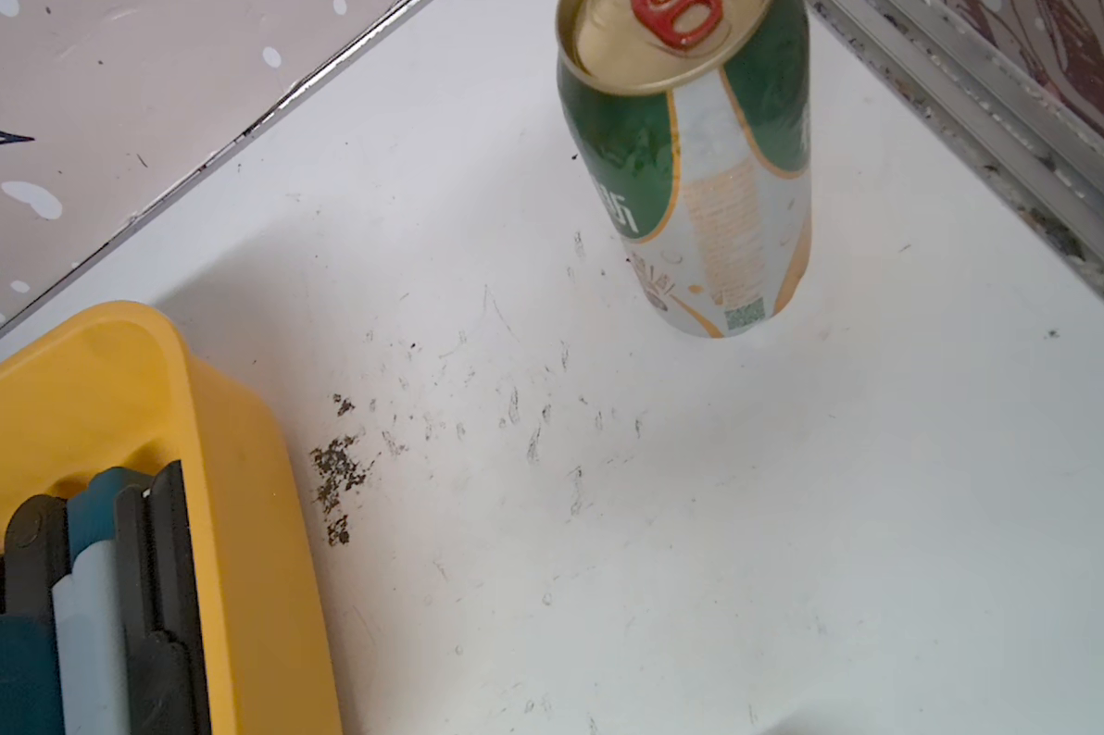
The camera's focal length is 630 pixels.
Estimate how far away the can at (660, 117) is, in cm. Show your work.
Physical size ≈ 6.1 cm
Edges: (566, 118), (807, 117)
Apparent size = sqrt((807 - 566)^2 + (118 - 117)^2) = 241 px
Distance = focal length * physical size / apparent size = 630 * 6.1 / 241 = 15.9 cm
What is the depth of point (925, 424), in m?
0.21
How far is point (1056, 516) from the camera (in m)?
0.20
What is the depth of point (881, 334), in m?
0.23
